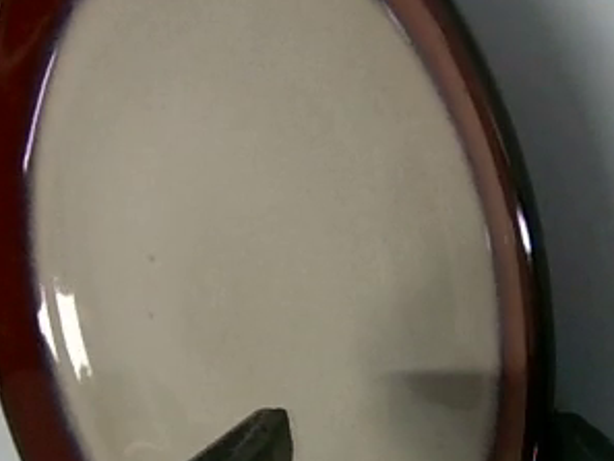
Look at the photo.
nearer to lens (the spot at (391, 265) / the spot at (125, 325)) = the spot at (391, 265)
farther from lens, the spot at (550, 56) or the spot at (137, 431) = the spot at (137, 431)
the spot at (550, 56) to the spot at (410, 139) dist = 3 cm
